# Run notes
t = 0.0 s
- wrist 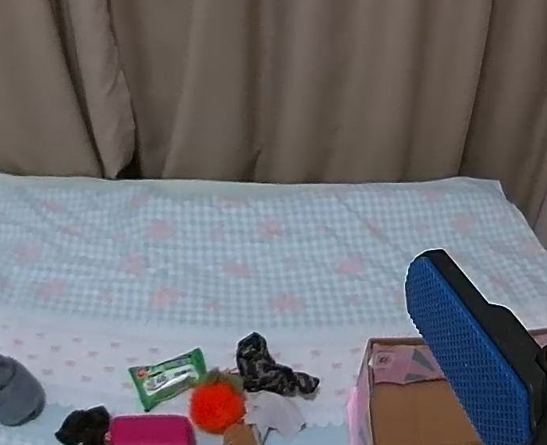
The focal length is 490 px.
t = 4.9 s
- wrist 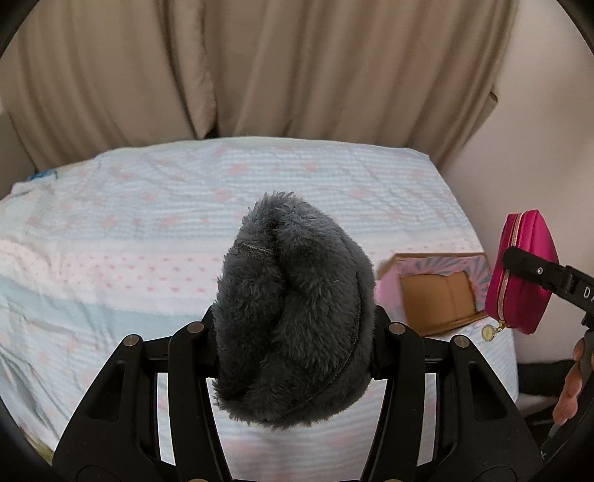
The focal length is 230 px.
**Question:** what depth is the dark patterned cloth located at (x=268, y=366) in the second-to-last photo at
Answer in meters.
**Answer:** Depth: 0.744 m.

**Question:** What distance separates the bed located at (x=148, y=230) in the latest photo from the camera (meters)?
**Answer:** Somewhere near 0.519 m.

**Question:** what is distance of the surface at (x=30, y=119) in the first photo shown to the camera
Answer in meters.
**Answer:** 0.935 m, roughly.

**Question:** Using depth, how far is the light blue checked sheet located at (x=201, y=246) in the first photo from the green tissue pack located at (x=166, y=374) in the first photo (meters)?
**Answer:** Close to 0.319 m.

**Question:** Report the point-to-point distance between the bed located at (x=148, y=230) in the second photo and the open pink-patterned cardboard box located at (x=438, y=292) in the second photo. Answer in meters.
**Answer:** I get 0.771 m.

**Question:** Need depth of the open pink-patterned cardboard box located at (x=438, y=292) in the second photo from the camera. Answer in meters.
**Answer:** Depth: 0.482 m.

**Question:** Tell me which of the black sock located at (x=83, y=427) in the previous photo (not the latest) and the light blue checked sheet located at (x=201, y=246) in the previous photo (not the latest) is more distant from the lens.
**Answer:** The light blue checked sheet lies farther out.

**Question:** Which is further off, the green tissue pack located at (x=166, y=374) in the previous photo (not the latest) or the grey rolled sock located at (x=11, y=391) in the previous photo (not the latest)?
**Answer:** That would be the green tissue pack.

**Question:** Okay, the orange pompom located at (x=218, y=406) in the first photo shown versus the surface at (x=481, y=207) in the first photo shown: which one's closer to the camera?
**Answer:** I'd say the orange pompom located at (x=218, y=406) in the first photo shown.

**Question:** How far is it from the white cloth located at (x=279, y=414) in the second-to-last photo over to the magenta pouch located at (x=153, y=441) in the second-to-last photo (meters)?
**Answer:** Looks like 0.190 m.

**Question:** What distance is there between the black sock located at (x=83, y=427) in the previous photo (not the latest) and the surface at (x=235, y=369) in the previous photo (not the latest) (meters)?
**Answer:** About 0.253 m.

